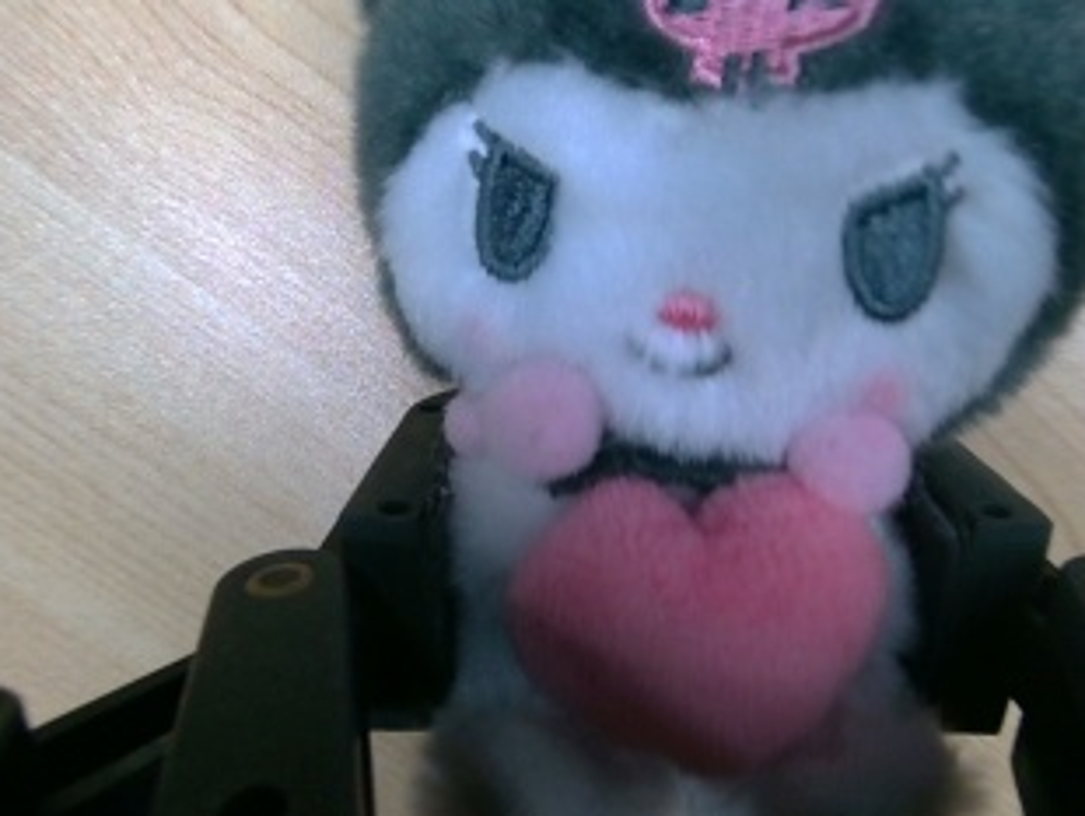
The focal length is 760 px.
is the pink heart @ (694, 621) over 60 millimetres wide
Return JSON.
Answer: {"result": false}
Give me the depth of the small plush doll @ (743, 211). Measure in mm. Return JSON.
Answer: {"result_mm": 65}
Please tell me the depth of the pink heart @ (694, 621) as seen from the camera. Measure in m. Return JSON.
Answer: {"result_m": 0.068}
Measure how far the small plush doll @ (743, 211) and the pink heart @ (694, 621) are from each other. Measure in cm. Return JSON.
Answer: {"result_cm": 3.6}
